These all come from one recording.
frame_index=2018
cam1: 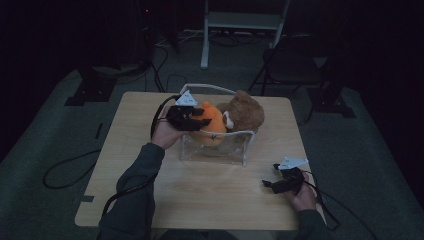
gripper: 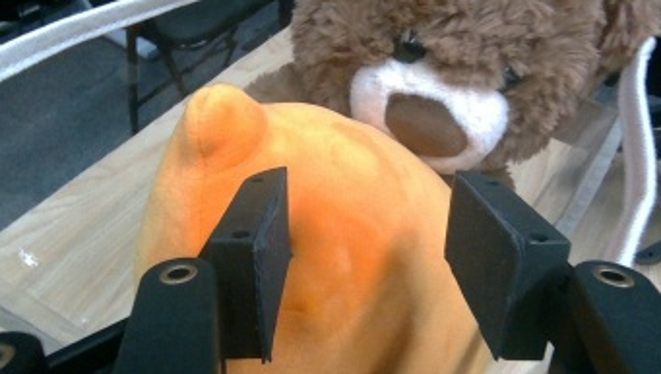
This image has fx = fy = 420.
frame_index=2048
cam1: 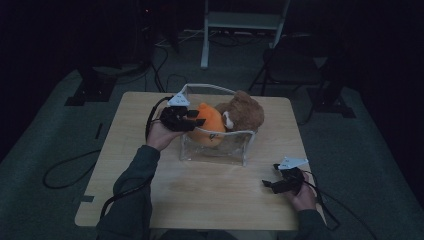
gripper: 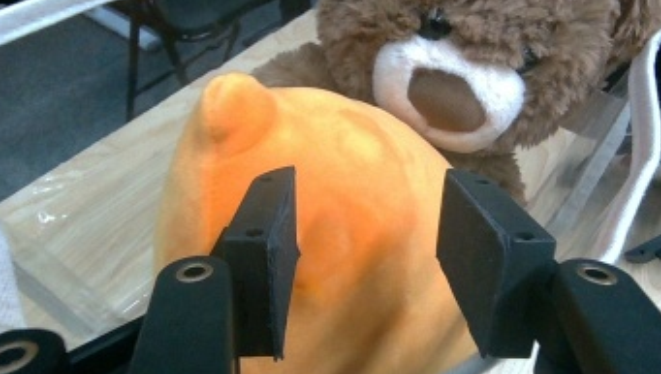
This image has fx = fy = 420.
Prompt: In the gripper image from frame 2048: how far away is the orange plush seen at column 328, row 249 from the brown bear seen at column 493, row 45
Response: 0.096 metres.

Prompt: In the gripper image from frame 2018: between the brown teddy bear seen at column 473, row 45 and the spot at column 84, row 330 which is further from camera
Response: The spot at column 84, row 330.

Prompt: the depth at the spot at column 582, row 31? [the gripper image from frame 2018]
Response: 0.151 metres.

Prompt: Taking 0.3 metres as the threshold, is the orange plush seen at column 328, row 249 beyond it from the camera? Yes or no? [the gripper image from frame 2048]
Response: No.

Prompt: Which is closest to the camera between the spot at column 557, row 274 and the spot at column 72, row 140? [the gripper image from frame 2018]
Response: The spot at column 557, row 274.

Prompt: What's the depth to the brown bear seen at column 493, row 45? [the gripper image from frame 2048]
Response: 0.153 metres.

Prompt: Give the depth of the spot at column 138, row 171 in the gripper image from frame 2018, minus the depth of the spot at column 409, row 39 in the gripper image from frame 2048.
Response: 0.237 metres.

